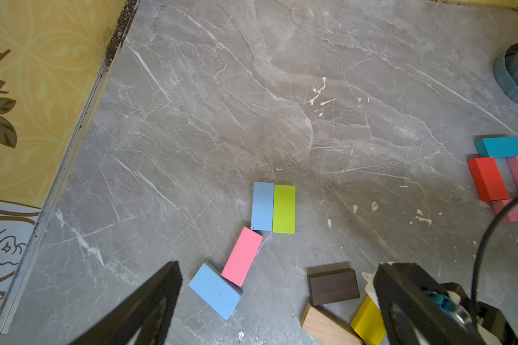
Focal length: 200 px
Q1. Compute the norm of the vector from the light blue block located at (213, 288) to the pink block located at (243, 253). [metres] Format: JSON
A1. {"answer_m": 0.050}

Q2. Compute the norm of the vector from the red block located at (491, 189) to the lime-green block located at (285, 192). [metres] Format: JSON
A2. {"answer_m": 0.306}

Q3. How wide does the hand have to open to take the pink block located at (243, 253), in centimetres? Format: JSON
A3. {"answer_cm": 2.8}

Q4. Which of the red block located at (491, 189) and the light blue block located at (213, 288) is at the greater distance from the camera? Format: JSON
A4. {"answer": "red block"}

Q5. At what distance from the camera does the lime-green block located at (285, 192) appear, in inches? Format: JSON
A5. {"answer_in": 11.0}

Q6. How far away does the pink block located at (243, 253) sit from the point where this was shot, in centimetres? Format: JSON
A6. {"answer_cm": 25.4}

